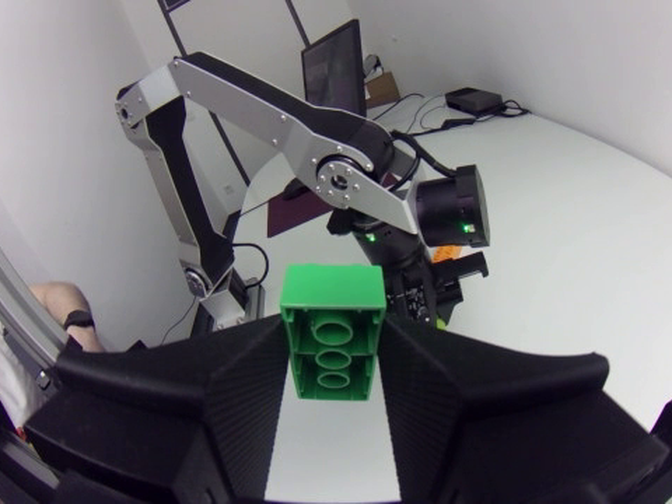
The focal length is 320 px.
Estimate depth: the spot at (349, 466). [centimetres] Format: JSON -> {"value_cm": 29}
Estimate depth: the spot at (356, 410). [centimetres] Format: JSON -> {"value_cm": 35}
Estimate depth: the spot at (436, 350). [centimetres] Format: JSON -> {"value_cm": 6}
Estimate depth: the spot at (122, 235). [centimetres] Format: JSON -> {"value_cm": 152}
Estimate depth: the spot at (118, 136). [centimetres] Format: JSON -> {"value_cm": 163}
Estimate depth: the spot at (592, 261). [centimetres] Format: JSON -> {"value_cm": 35}
